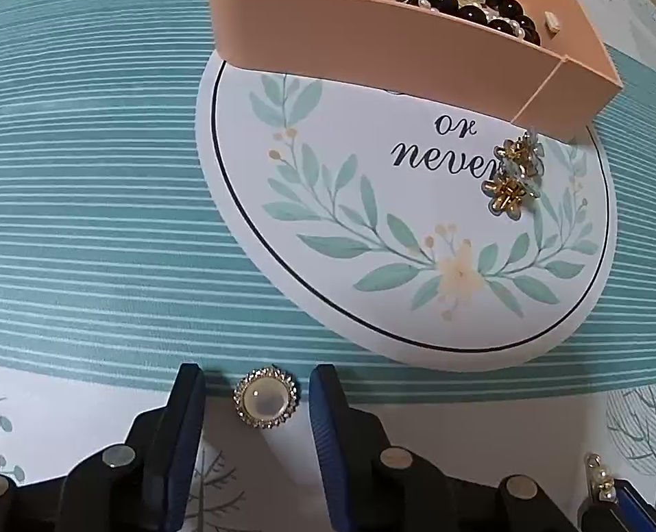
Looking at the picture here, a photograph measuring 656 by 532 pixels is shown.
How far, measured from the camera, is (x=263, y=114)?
157 mm

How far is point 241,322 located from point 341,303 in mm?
34

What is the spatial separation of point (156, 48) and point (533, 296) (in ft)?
0.63

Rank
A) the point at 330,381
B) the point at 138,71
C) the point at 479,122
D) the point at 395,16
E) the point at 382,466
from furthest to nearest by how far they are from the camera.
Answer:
the point at 479,122, the point at 138,71, the point at 395,16, the point at 330,381, the point at 382,466

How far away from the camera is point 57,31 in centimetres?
15.7

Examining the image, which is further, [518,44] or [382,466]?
[518,44]

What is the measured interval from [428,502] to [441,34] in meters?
0.15

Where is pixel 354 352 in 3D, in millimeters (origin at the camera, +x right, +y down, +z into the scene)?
(9, 28, 136)

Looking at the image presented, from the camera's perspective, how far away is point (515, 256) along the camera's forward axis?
6.22 inches

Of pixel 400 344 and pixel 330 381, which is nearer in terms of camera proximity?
pixel 330 381

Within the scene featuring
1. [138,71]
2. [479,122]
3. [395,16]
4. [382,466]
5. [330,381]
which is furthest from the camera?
[479,122]

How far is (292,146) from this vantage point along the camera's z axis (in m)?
0.15

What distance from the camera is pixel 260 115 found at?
156 millimetres

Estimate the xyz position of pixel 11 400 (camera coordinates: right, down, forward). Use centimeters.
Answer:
(-10.6, 4.7, 10.9)

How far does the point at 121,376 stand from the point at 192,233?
0.177ft

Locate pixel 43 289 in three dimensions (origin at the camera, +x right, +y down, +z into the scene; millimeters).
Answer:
(-98, 8, 122)

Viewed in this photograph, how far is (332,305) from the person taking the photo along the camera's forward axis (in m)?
0.14

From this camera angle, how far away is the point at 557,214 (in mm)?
169

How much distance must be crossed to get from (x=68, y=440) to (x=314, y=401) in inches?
3.22

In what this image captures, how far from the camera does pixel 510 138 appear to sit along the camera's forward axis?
177 mm

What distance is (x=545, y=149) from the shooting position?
0.591ft

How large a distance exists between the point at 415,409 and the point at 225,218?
92 mm
